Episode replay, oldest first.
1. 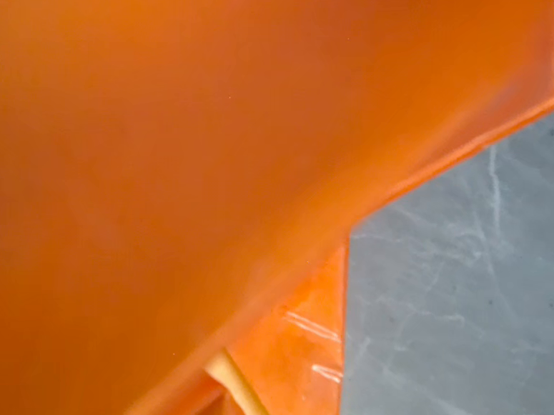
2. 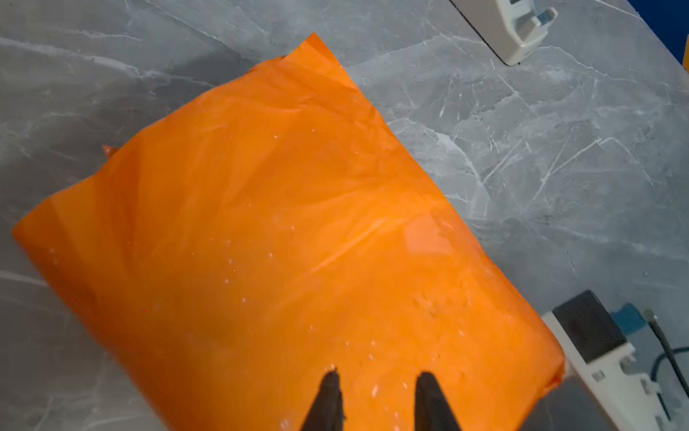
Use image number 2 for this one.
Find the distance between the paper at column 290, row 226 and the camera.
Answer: 173 mm
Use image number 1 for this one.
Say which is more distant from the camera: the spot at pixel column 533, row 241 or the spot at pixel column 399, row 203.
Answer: the spot at pixel column 533, row 241
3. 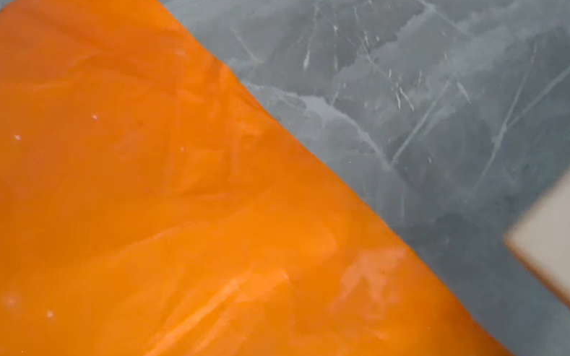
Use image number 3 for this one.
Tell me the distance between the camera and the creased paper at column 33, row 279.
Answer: 99 mm
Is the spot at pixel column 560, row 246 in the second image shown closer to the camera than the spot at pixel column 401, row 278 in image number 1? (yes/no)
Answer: no
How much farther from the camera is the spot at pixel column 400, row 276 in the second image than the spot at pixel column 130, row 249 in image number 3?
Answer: 71 mm
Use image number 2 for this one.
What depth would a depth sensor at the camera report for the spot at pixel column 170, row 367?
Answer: 155 mm
